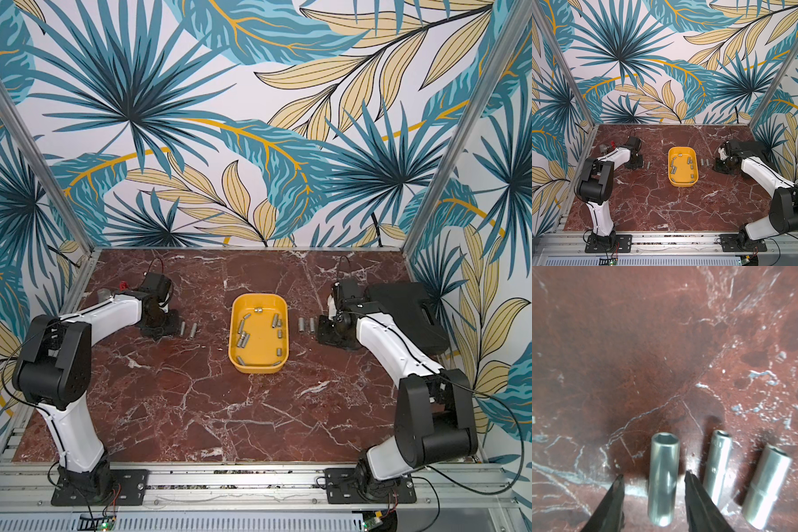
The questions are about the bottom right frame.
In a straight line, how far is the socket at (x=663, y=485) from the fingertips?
1.0 cm
